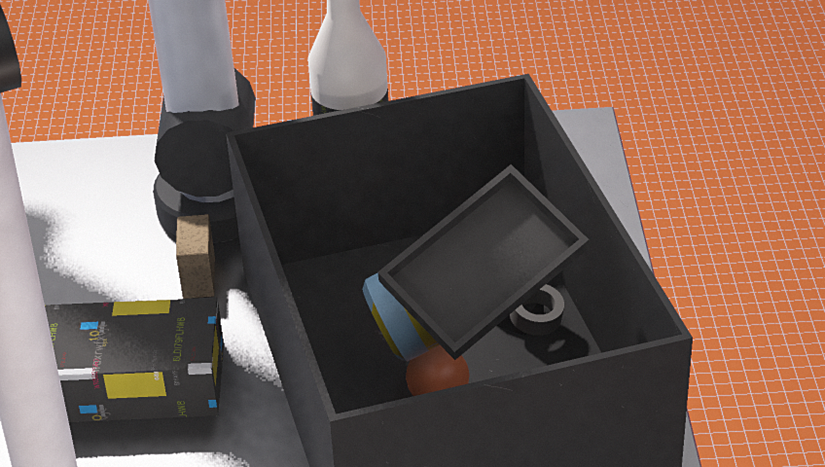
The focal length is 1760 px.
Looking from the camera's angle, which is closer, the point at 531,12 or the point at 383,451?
the point at 383,451

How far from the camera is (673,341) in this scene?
1407 millimetres

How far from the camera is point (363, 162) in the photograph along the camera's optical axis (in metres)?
1.712

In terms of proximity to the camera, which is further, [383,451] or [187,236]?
[187,236]

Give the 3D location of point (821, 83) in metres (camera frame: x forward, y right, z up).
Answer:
(3.505, 0.814, 0.299)

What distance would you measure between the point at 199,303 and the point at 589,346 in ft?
1.199

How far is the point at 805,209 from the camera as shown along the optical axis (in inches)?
125.82

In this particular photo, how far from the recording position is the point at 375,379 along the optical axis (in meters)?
1.627

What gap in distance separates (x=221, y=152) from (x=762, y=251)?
159.8cm

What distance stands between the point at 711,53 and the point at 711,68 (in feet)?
0.188

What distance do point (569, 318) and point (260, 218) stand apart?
0.327m

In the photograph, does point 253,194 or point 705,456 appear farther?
point 705,456

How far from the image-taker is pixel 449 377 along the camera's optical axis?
5.121 feet

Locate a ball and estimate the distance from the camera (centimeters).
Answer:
[436,372], 155.9 centimeters

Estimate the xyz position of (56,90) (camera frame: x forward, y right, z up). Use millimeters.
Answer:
(3583, -723, 290)

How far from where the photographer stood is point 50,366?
3.613 feet

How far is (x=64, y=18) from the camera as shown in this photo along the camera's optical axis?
149.51 inches

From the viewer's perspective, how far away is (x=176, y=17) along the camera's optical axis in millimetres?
1653
